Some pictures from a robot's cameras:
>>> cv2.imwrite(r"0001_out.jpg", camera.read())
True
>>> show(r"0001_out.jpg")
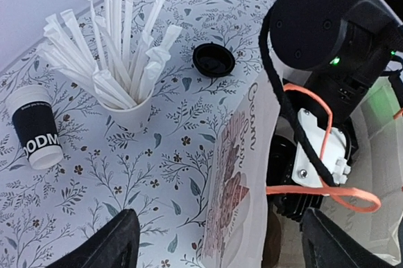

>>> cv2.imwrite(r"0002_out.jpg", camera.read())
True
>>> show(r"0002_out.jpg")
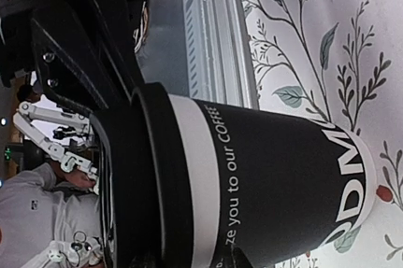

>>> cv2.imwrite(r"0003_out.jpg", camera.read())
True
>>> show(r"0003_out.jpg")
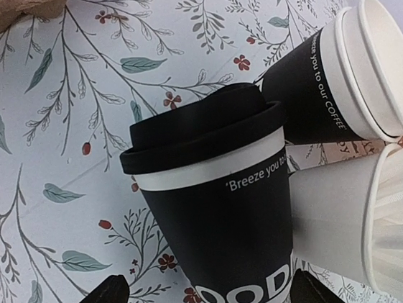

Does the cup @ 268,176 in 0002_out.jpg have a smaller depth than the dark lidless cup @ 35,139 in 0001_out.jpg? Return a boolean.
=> true
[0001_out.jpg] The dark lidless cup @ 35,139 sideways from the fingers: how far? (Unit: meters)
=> left by 0.286
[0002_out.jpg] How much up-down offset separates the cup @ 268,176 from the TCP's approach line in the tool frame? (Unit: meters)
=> up by 0.020
